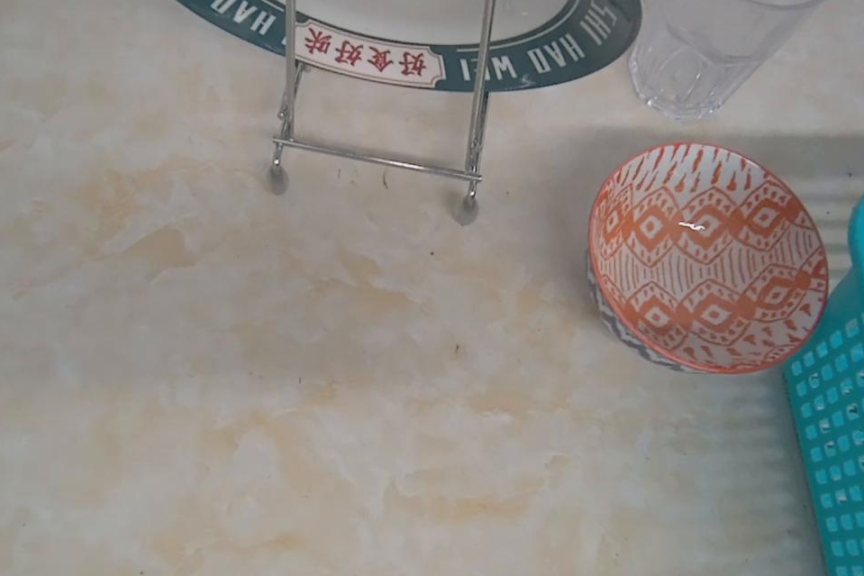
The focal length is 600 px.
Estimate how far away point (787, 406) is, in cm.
32.6
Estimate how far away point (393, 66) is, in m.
0.331
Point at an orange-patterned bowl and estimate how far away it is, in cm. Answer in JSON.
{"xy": [705, 246], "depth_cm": 33.4}
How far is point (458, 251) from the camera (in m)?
0.346
